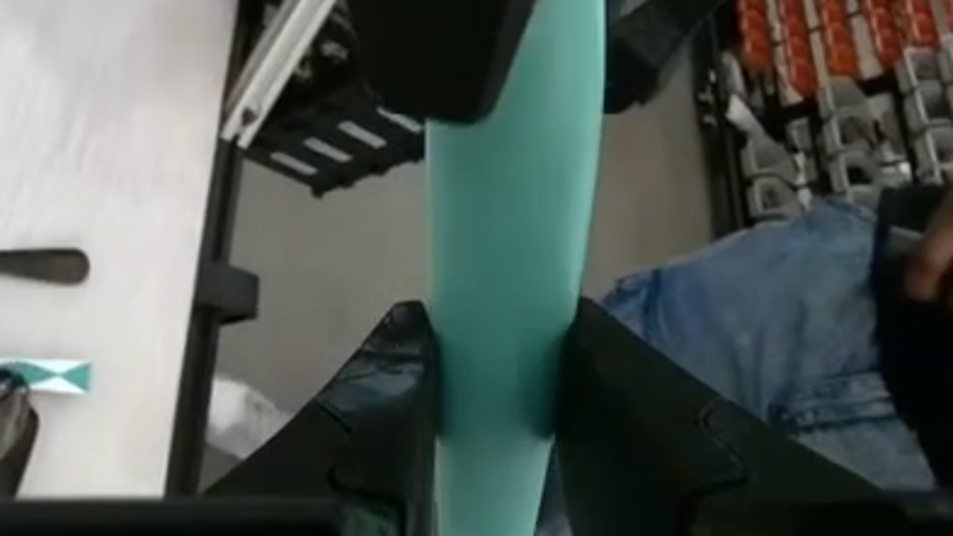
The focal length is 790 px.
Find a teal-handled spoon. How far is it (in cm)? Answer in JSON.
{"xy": [503, 253], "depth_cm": 8.8}
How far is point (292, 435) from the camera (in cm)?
6.8
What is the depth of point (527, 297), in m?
0.09
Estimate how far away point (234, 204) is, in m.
0.45
